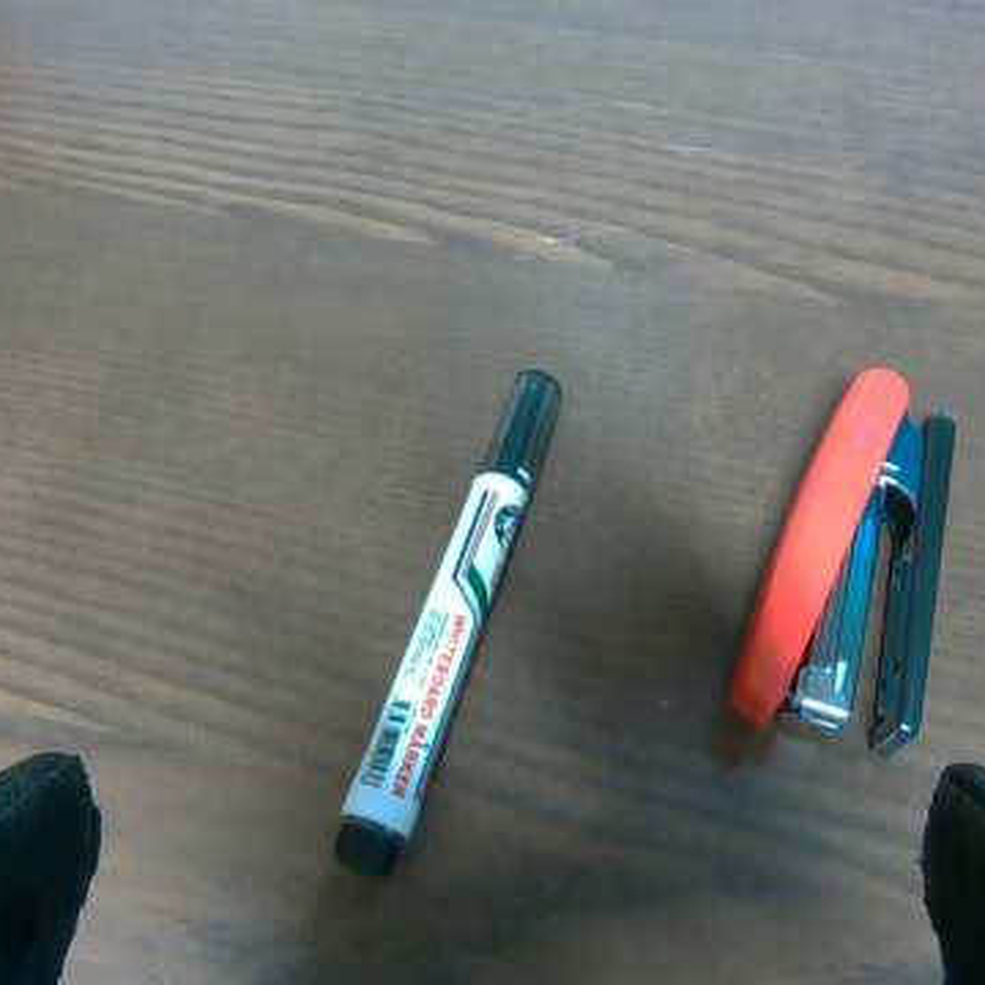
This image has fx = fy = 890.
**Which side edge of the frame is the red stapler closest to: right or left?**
Right

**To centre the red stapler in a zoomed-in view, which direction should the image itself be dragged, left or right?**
Left

